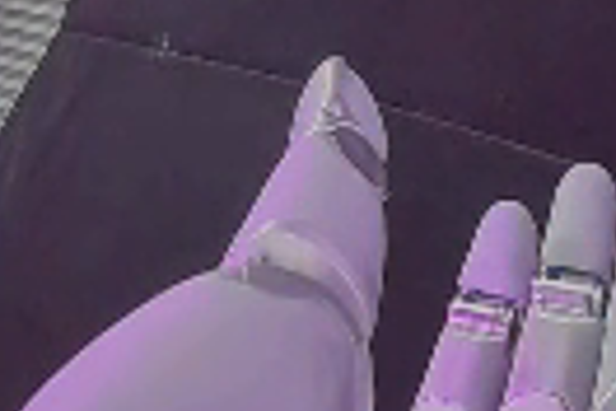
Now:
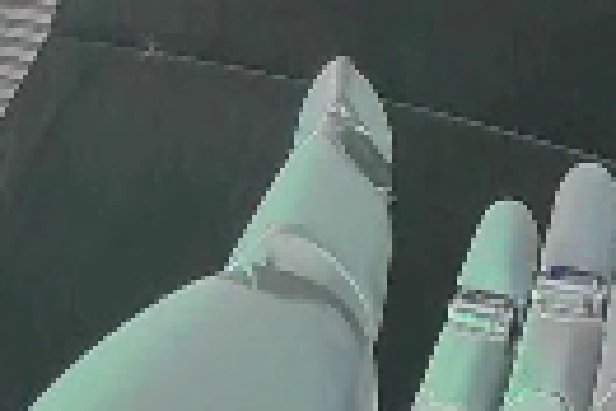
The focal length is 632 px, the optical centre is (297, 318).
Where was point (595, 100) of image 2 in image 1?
[594, 108]
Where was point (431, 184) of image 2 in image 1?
[428, 184]
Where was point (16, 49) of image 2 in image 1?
[24, 41]
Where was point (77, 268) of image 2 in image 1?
[85, 264]
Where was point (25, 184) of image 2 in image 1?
[34, 178]
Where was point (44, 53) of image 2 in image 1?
[54, 48]
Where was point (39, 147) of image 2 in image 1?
[49, 141]
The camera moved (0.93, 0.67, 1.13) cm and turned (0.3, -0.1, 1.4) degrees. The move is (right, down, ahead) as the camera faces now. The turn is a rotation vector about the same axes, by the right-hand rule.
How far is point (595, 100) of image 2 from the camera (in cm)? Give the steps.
Same point in image 1: (594, 108)
Lens distortion: too large to triangulate
Estimated depth ≈ 65.0 cm
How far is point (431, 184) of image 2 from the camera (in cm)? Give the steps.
Same point in image 1: (428, 184)
Lens distortion: too large to triangulate
Estimated depth ≈ 70.9 cm
